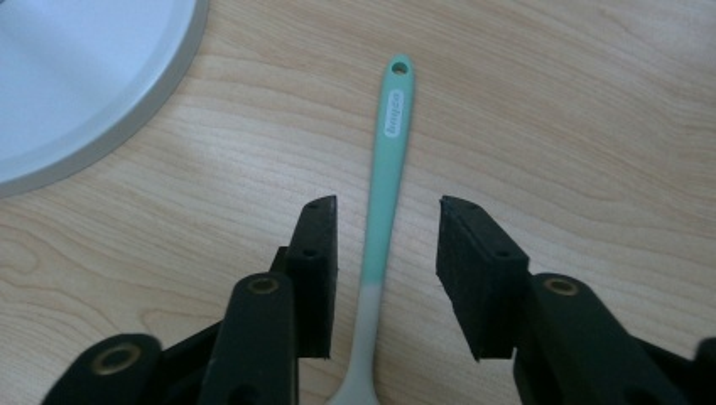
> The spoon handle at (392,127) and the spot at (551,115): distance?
77 mm
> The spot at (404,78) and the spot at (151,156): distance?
124 mm
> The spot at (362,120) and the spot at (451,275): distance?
103 mm
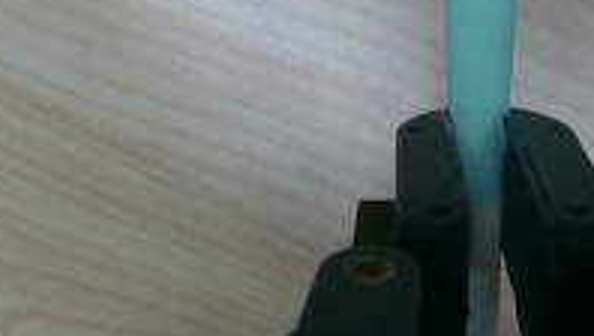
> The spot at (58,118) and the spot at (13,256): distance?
30 mm
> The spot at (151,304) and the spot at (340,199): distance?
44 mm
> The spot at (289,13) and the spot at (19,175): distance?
67 mm
